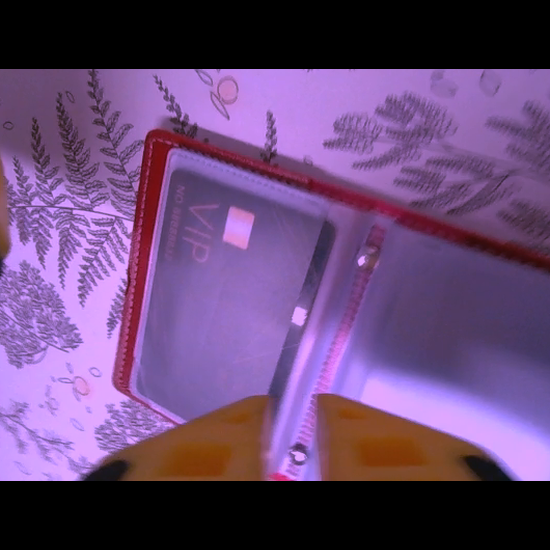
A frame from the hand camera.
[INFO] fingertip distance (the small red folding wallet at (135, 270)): 8.3 cm
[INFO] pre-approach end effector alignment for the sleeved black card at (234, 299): left 1.8 cm, up 0.7 cm
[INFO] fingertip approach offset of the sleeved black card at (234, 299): 4.0 cm
